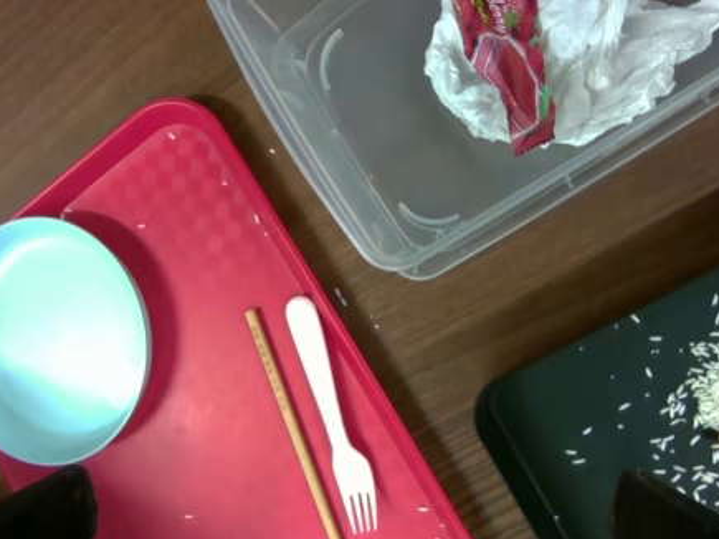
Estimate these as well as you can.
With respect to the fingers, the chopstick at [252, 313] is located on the left.
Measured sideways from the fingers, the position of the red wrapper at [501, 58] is 80 mm to the right.
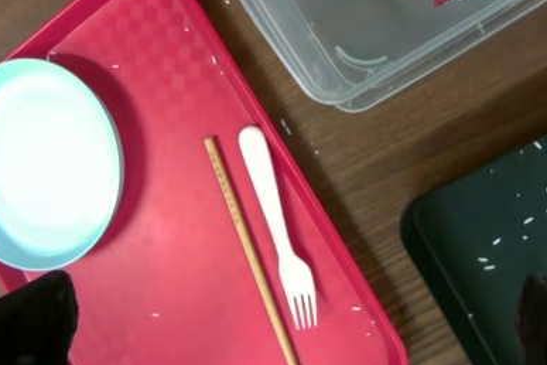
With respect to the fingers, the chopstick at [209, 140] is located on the left.
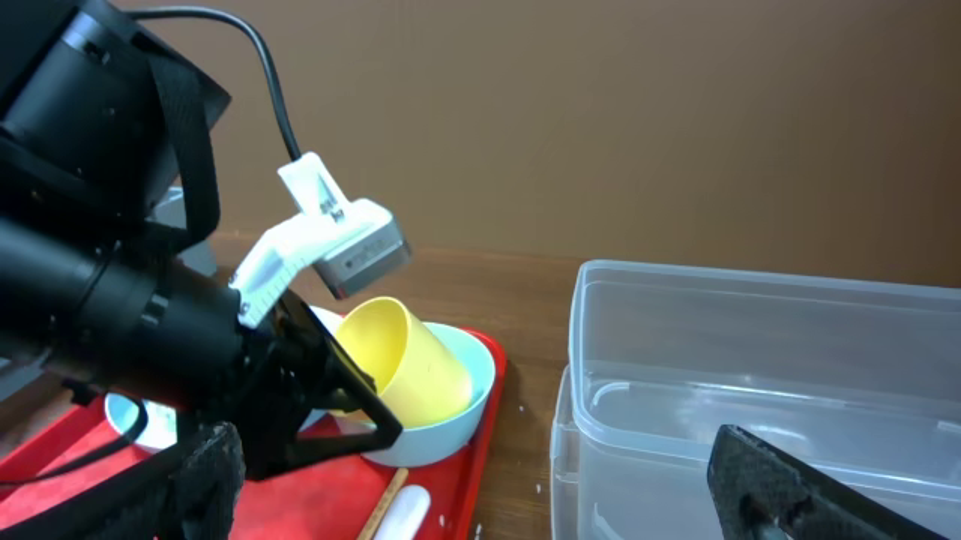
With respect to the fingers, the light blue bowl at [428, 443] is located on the left.
